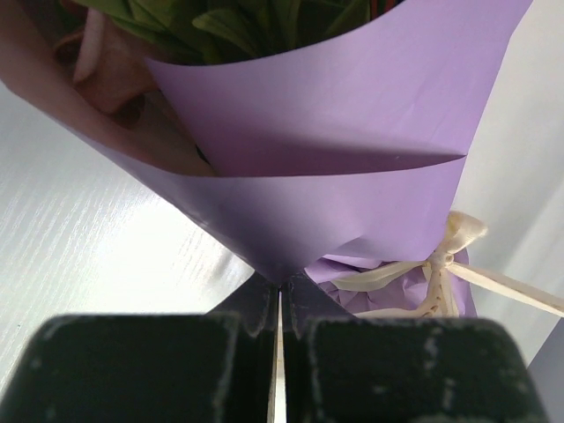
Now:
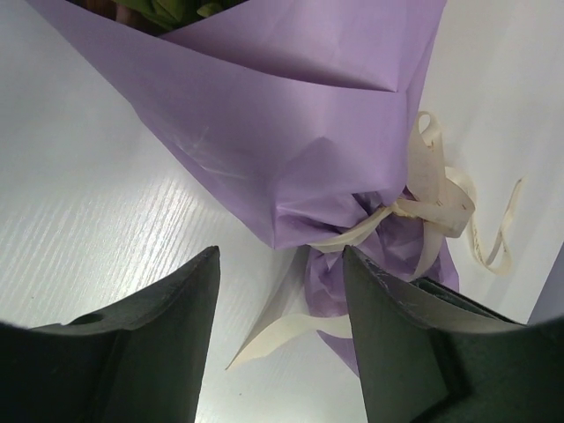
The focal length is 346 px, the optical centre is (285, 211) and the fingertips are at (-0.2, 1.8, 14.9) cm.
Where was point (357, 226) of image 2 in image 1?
[379, 268]
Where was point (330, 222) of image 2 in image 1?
[351, 263]
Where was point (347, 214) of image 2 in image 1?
[370, 259]
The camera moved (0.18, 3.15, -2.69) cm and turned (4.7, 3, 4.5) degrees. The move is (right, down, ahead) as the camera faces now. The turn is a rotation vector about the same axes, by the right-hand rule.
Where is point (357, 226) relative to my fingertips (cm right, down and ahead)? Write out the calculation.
Match in image 1: (379, 268)
Lens distortion: small
Without the rotation = (379, 268) rotated by (-4.7, -3, -4.5) degrees = (366, 290)
Shift in y = 290 - 226 = 64 px
Pixels from centre = 290 - 211 = 79 px
Depth = (focal length × move down - pixels from centre × move ahead) / shift = (346 × 3.15 - 79 × (-2.69)) / 64 = (1089.9 - (-212.51)) / 64 = 1302.41 / 64 = 20.4 cm
Right of the camera = (x - centre x) × depth / focal length = (357 - 285) × 20.4 / 346 = 4.2 cm
Down from the camera = (y - centre y) × depth / focal length = (226 - 211) × 20.4 / 346 = 0.9 cm
From the fingertips = (right, down, depth) - fingertips = (4.2, 0.9, 20.4) - (-0.2, 1.8, 14.9) = (4.4, -0.9, 5.5) cm
Would the fingertips close on that exact spot? no
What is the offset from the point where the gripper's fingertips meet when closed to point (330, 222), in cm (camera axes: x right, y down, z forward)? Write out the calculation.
Match in image 1: (351, 263)
Lens distortion: small
Without the rotation = (351, 263) rotated by (-4.7, -3, -4.5) degrees = (338, 287)
Shift in y = 287 - 222 = 65 px
Pixels from centre = 287 - 211 = 76 px
Depth = (focal length × move down - pixels from centre × move ahead) / shift = (346 × 3.15 - 76 × (-2.69)) / 65 = (1089.9 - (-204.44)) / 65 = 1294.34 / 65 = 19.9 cm
Right of the camera = (x - centre x) × depth / focal length = (330 - 285) × 19.9 / 346 = 2.6 cm
Down from the camera = (y - centre y) × depth / focal length = (222 - 211) × 19.9 / 346 = 0.6 cm
From the fingertips = (right, down, depth) - fingertips = (2.6, 0.6, 19.9) - (-0.2, 1.8, 14.9) = (2.8, -1.2, 5.0) cm
Would the fingertips close on that exact spot? no
